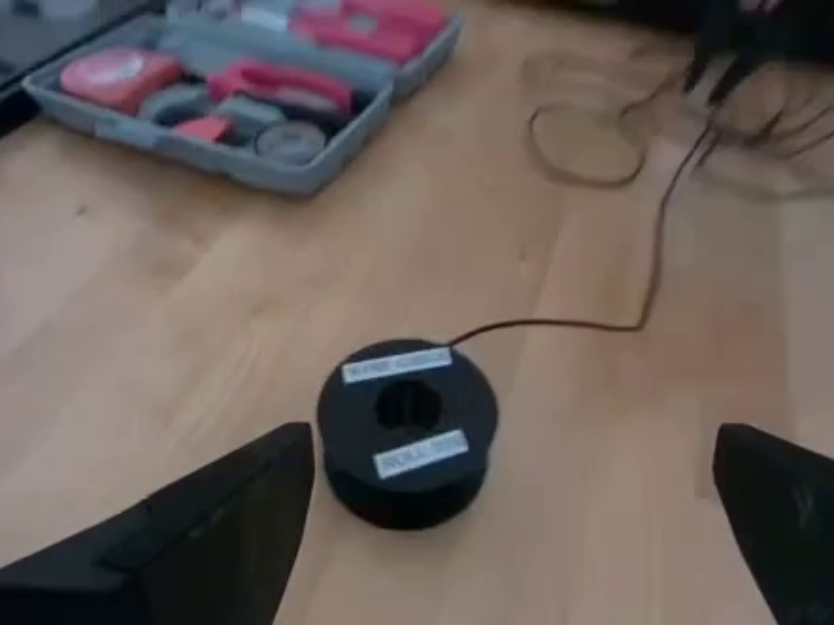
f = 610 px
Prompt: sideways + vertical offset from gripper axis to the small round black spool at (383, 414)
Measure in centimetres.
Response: 3.8 centimetres left; 4.8 centimetres down

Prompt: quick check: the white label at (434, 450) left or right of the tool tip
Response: Left

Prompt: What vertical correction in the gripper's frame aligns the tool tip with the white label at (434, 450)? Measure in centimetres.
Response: 5.5 centimetres down

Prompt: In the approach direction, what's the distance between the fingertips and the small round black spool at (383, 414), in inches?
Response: 4.4 inches

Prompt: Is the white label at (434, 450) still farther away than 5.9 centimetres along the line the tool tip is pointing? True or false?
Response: True

